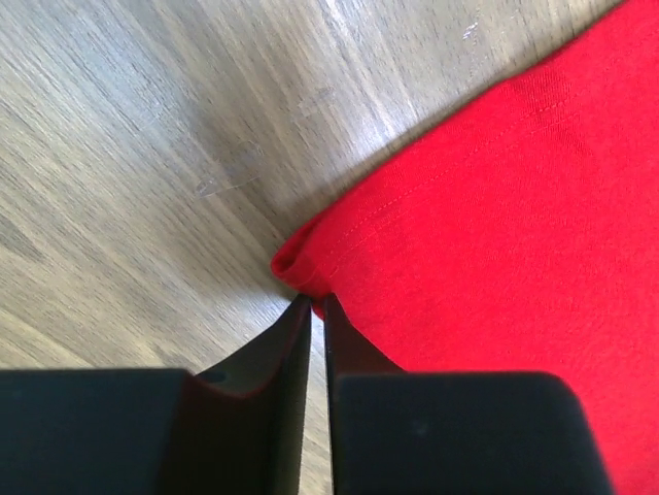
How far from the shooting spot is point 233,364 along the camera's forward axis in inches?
3.28

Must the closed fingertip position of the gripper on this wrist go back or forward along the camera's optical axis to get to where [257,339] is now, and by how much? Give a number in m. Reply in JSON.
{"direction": "back", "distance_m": 0.050}

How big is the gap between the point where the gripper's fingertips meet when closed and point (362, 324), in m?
0.024

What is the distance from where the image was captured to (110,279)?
0.135 meters

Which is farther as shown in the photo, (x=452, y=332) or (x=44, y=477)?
(x=452, y=332)

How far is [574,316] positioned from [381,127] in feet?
0.415

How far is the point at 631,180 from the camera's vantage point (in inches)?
5.85

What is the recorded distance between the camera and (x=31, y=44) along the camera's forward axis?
101mm

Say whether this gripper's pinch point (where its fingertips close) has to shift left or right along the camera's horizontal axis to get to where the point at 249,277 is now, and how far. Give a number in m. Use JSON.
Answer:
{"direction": "left", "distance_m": 0.023}

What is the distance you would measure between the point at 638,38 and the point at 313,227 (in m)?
0.117

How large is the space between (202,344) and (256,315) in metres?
0.025

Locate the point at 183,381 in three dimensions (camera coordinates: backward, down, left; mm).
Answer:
(-36, 11, 13)

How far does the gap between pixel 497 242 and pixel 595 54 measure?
6.7 centimetres

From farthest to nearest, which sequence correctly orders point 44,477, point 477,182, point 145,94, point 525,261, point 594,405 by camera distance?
point 594,405 > point 525,261 > point 477,182 > point 145,94 > point 44,477

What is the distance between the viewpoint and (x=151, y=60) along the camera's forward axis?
4.21 inches

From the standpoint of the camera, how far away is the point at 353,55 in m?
0.114

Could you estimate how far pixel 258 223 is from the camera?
13.4 cm

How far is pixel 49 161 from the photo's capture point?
11.4cm

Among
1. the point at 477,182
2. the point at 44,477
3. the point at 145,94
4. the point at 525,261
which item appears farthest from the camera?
the point at 525,261

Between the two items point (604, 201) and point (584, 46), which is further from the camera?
point (604, 201)

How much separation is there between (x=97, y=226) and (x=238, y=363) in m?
0.075

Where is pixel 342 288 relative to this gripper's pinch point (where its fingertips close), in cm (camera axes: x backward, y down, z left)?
(-0.1, -0.5, -1.0)

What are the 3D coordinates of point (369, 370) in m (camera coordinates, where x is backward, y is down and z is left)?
(-0.079, 0.023, -0.007)

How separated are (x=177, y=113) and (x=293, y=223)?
0.048 m

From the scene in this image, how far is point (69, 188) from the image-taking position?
11.9 cm

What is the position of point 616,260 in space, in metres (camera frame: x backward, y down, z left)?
(-0.167, 0.003, -0.119)

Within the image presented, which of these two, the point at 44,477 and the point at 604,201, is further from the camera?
the point at 604,201
